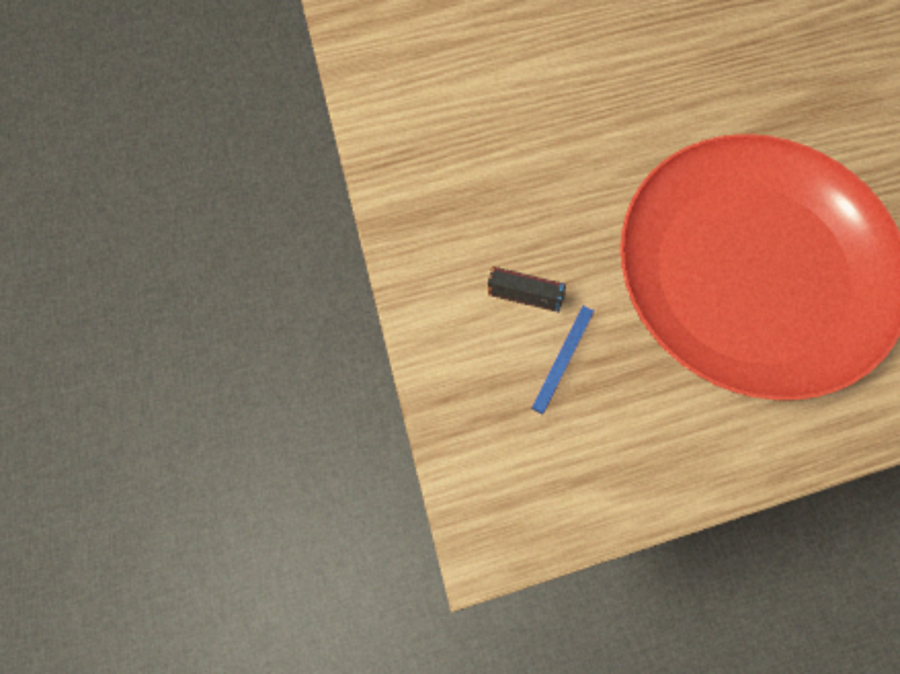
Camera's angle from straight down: 19°
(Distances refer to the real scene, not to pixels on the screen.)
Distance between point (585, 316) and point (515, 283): 6.0 centimetres
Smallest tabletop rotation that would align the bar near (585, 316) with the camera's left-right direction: 61°
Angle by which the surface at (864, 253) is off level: 29°
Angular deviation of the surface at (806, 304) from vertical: 90°
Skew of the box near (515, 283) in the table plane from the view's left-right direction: 16°
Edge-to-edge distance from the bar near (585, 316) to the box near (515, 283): 1.4 centimetres
